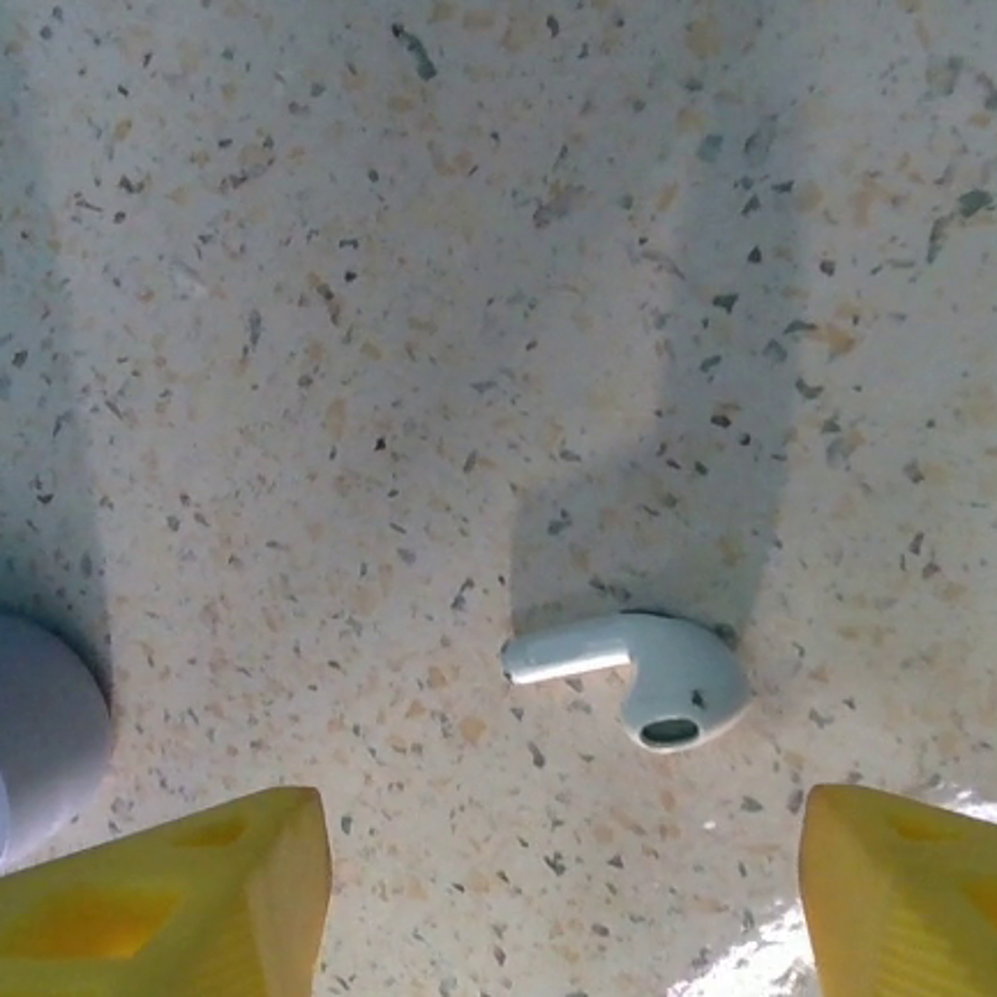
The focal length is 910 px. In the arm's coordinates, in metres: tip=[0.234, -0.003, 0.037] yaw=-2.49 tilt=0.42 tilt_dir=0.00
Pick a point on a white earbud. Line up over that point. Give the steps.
White earbud: at (688, 691)
Going straight down, the gripper lands at: (634, 717)
Error right in the picture: about 0.009 m
Error up in the picture: about 0.009 m
Picture right, in the arm's axes = (cos(yaw), sin(yaw)) = (cos(-2.49), sin(-2.49)) = (-0.795, -0.606)
Picture up, in the arm's axes = (-sin(yaw), cos(yaw)) = (0.606, -0.795)
Move = error right * picture right + error up * picture up = 0.009 * (-0.795, -0.606) + 0.009 * (0.606, -0.795) = (-0.002, -0.013) m
Target = tip + move = (0.234, -0.003) + (-0.002, -0.013) = (0.232, -0.016) m
Length of the move = sqrt((-0.002)^2 + (-0.013)^2) = 0.013 m
Lined up already (within 0.02 m)? 0.013 < 0.02, so yes
